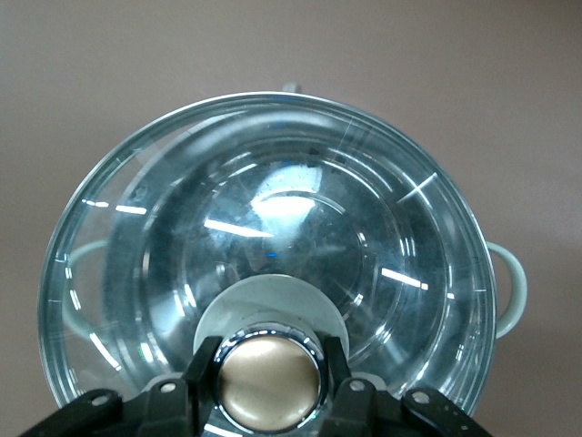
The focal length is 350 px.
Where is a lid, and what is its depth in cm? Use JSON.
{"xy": [239, 187], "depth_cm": 24.3}
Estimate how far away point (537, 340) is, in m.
0.359
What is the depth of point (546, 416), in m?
0.368
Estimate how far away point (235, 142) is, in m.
0.200
